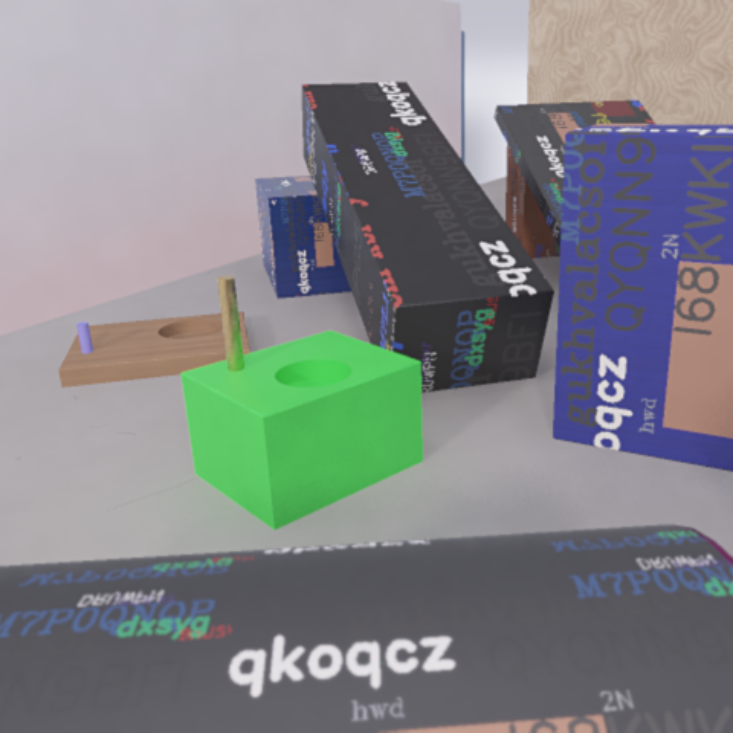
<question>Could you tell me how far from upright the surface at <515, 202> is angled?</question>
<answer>approx. 0 degrees</answer>
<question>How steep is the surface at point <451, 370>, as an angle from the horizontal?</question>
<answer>approx. 70 degrees</answer>
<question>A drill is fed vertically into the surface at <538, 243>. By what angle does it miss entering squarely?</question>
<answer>approx. 90 degrees</answer>
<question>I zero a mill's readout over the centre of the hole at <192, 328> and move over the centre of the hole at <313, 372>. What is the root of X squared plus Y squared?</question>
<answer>approx. 16 centimeters</answer>
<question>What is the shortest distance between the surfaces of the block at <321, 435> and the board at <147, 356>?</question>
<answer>approx. 8 centimeters</answer>
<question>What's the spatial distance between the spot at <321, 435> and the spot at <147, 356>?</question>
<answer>approx. 15 centimeters</answer>
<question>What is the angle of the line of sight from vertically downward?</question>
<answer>approx. 69 degrees</answer>
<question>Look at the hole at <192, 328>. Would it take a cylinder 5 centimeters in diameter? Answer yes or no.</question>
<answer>no</answer>
